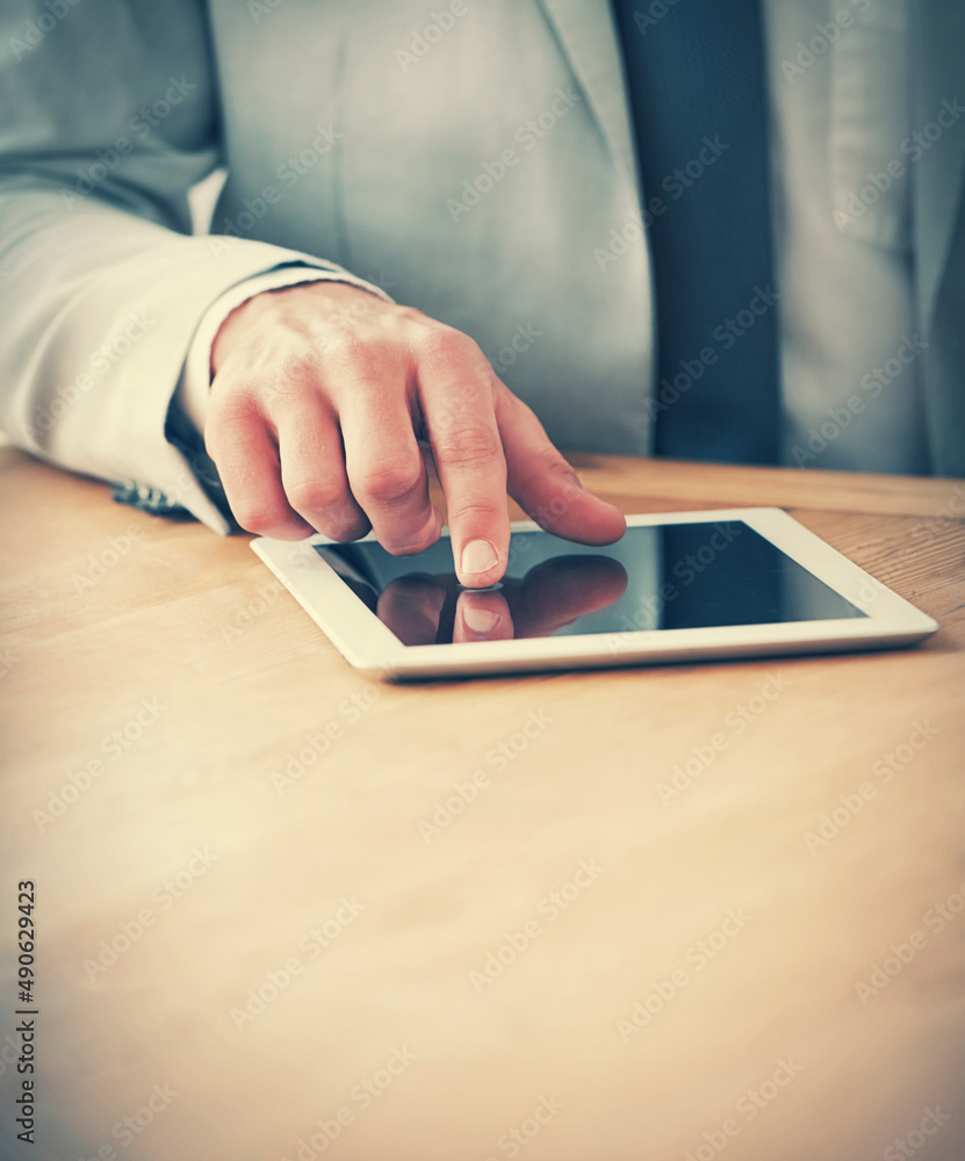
[request] What is the true length of the tablet located at (599, 600), not its size in pixels?
A. 25.5 cm B. 75.9 cm C. 44.0 cm
[reply] A
